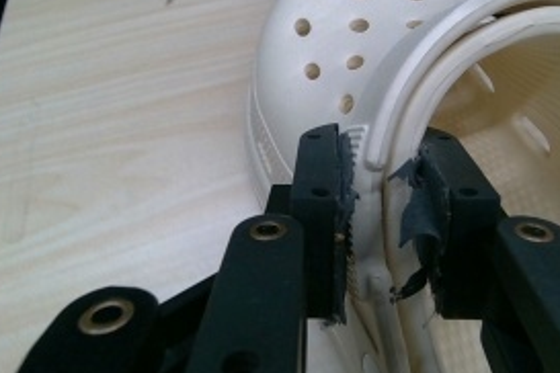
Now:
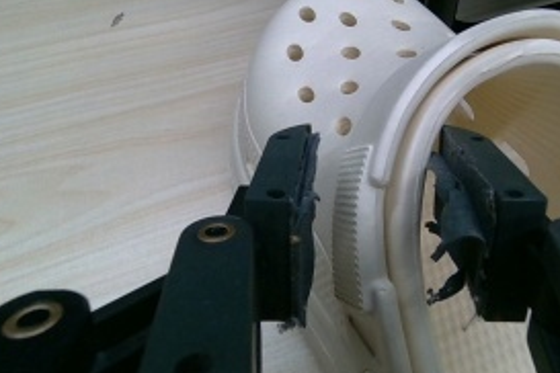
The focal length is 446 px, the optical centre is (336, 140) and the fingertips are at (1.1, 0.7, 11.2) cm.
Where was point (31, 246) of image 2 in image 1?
[95, 232]
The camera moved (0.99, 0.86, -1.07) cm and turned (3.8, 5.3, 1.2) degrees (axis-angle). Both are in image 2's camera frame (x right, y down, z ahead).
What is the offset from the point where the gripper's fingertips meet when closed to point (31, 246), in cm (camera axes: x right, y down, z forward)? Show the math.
Same point in image 1: (95, 232)
Lens distortion: small
With the camera's turn undone = (95, 232) rotated by (-3.8, -5.3, -1.2) degrees = (36, 276)
Parallax in y = 276 - 246 = 30 px
Pixels from centre = 276 - 140 = 136 px
Depth = (focal length * move down - pixels from centre * move ahead) / parallax = (446 * 0.86 - 136 * (-1.07)) / 30 = (383.56 - (-145.52)) / 30 = 529.08 / 30 = 17.6 cm
Right of the camera = (x - centre x) * depth / focal length = (31 - 336) * 17.6 / 446 = -12.0 cm
Down from the camera = (y - centre y) * depth / focal length = (246 - 140) * 17.6 / 446 = 4.2 cm
From the fingertips = (right, down, depth) - fingertips = (-12.0, 4.2, 17.6) - (1.1, 0.7, 11.2) = (-13.1, 3.5, 6.4) cm
Is that point where the fingertips would close? no
